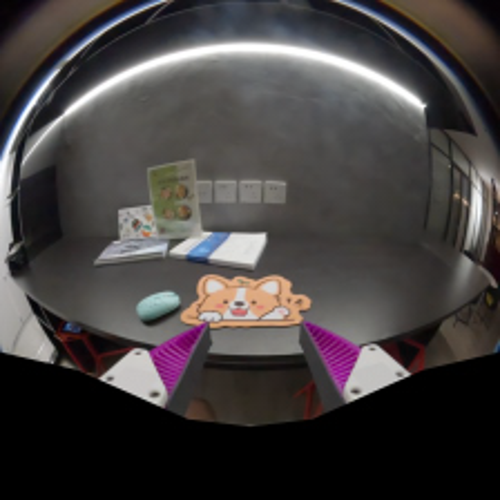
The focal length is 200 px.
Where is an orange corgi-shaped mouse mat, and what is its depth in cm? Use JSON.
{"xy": [248, 295], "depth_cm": 45.7}
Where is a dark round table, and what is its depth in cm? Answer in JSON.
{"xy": [358, 280], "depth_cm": 51.8}
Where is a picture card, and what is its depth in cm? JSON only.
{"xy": [172, 190], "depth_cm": 71.2}
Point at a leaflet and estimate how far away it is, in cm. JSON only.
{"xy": [135, 248], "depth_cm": 67.0}
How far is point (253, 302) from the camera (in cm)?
43.3
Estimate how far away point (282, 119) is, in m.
0.672
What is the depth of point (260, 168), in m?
0.755
